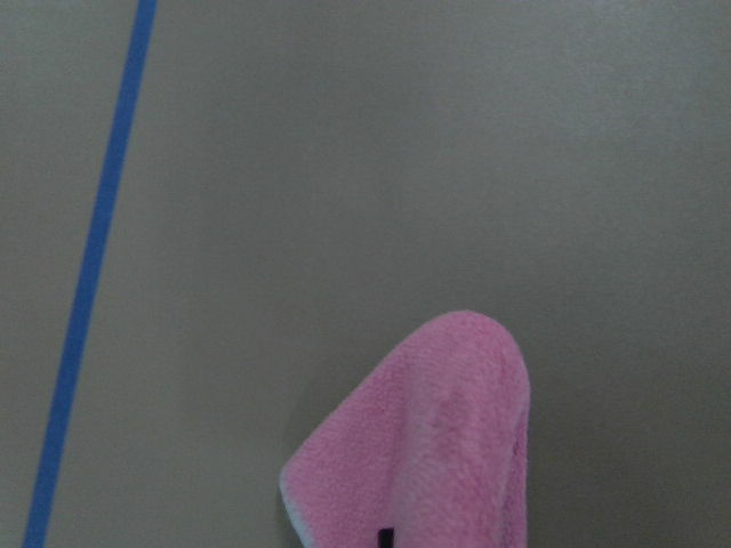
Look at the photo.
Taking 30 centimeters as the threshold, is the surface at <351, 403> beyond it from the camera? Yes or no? No
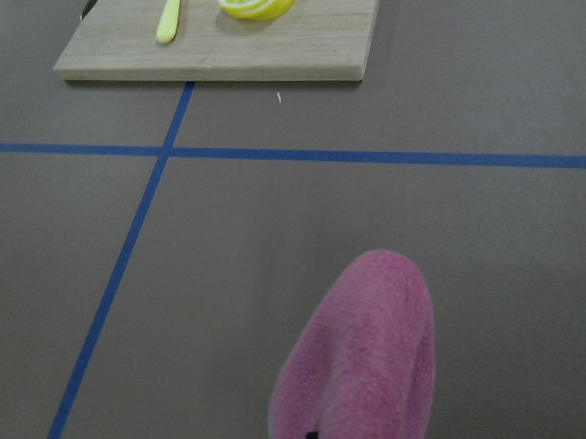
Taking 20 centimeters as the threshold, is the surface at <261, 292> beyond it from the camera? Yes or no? Yes
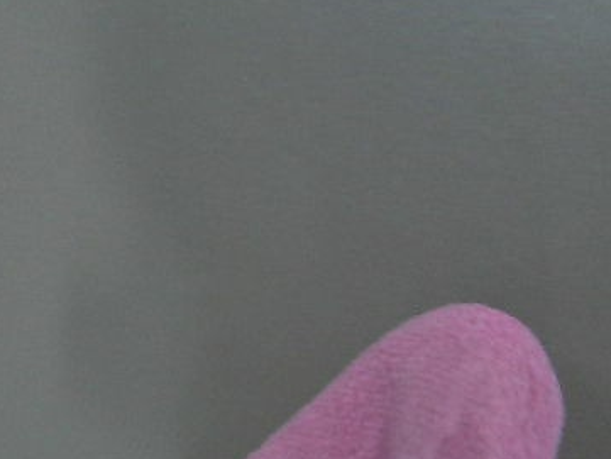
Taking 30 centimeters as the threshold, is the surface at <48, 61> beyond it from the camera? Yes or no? No
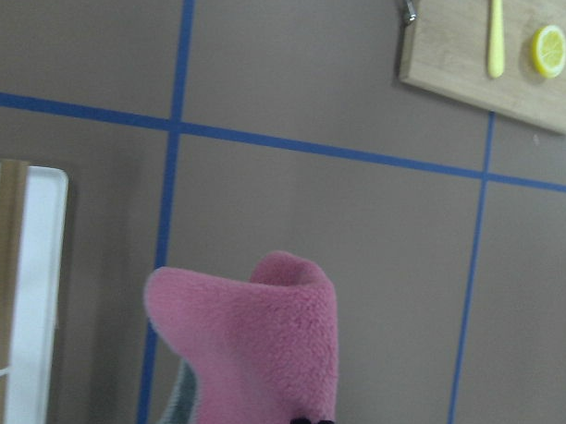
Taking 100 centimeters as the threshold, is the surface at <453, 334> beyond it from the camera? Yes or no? No
